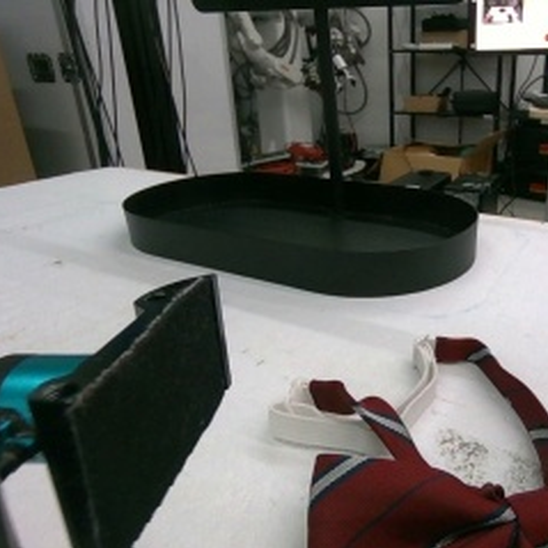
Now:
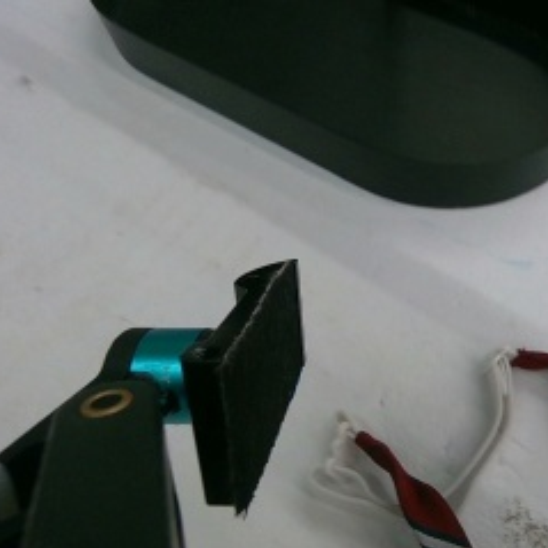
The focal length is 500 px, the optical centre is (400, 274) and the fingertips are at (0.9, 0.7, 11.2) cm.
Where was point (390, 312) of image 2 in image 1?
[338, 345]
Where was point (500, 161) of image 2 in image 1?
[418, 248]
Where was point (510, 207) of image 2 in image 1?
[427, 293]
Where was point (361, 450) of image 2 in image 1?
[313, 393]
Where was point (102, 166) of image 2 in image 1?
[111, 294]
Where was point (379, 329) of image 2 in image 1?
[329, 352]
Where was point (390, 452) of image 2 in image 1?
[338, 385]
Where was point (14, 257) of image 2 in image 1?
[26, 339]
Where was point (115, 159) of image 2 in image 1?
[123, 290]
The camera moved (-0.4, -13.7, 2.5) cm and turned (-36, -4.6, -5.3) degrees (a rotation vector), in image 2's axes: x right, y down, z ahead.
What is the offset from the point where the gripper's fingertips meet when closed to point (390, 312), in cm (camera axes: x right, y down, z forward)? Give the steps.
In image 1: (338, 345)
Lens distortion: small
Without the rotation = (338, 345) rotated by (36, 4.6, 5.3) degrees = (384, 5)
Parallax in y = 5 − 312 = -307 px
Pixels from centre = 5 − 274 = -269 px
Depth = (focal length × move down − pixels from centre × move ahead) / parallax = (500 × (-13.7) − (-269) × 2.5) / (-307) = (-6850 − (-672.5)) / (-307) = -6177.5 / (-307) = 20.1 cm
Right of the camera = (x − centre x) × depth / focal length = (390 − 400) × 20.1 / 500 = -0.4 cm
Down from the camera = (y − centre y) × depth / focal length = (312 − 274) × 20.1 / 500 = 1.5 cm
Offset = (right, down, depth) − fingertips = (-0.4, 1.5, 20.1) − (0.9, 0.7, 11.2) = (-1.3, 0.8, 8.9) cm
Between the fingers? no
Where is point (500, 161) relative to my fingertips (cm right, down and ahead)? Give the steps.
In image 1: (418, 248)
Lens distortion: small
Without the rotation = (418, 248) rotated by (36, 4.6, 5.3) degrees = (492, -127)
Parallax in y = -127 − 161 = -288 px
Pixels from centre = -127 − 274 = -401 px
Depth = (focal length × move down − pixels from centre × move ahead) / parallax = (500 × (-13.7) − (-401) × 2.5) / (-288) = (-6850 − (-1002.5)) / (-288) = -5847.5 / (-288) = 20.3 cm
Right of the camera = (x − centre x) × depth / focal length = (500 − 400) × 20.3 / 500 = 4.1 cm
Down from the camera = (y − centre y) × depth / focal length = (161 − 274) × 20.3 / 500 = -4.6 cm
Offset = (right, down, depth) − fingertips = (4.1, -4.6, 20.3) − (0.9, 0.7, 11.2) = (3.2, -5.3, 9.1) cm
Between the fingers? no
